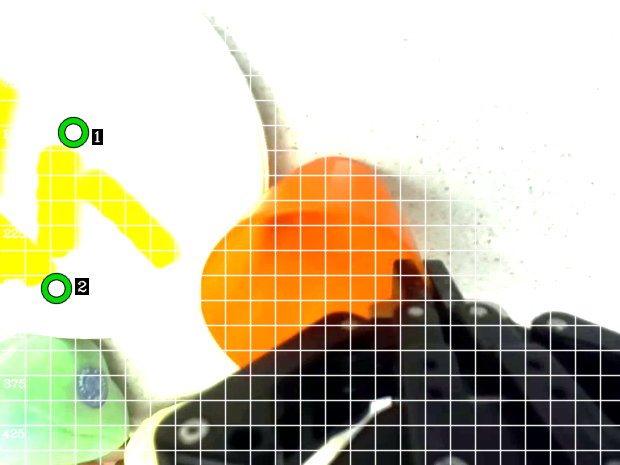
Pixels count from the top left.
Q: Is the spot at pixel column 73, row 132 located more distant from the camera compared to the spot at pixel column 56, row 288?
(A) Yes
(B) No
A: B
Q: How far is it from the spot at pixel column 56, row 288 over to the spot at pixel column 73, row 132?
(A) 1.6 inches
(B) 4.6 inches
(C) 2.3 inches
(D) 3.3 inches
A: D
